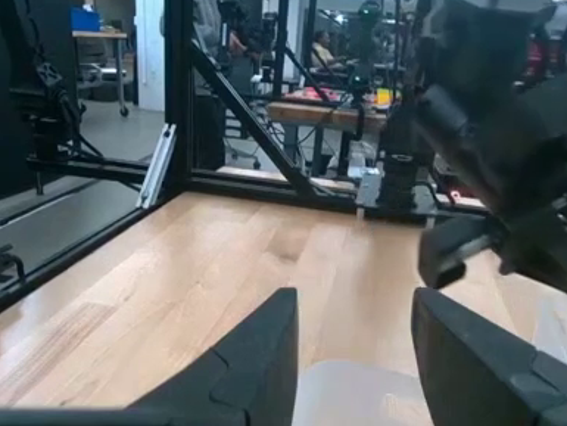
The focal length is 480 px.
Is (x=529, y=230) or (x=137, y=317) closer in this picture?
(x=529, y=230)

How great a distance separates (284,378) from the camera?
0.293 ft

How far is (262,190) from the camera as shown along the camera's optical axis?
778 millimetres

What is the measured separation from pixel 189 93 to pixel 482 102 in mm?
545

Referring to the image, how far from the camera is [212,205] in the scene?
0.755 metres

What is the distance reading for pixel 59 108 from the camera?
2.837 ft

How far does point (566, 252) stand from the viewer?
28.8cm

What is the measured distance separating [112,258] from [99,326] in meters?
0.145

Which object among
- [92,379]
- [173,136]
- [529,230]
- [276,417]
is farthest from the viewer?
[173,136]

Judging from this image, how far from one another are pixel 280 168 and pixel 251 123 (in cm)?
8.3

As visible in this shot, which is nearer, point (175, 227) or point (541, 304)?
point (541, 304)

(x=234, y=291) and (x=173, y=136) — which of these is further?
(x=173, y=136)

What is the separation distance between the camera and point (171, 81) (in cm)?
76.2

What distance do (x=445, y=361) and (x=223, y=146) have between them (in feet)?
2.595

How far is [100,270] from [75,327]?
11.5cm

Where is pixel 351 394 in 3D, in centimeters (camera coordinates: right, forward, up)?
(5.2, 36.4, -14.1)

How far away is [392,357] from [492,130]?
212 mm

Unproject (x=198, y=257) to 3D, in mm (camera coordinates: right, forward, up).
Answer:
(-103, 577, -54)

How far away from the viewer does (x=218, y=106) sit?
821 mm

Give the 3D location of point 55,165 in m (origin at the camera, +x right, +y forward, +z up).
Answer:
(-0.426, 0.900, 0.087)

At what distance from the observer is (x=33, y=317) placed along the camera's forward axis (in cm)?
43.4

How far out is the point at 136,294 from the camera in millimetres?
485

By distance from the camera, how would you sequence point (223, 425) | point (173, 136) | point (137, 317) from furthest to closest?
point (173, 136), point (137, 317), point (223, 425)
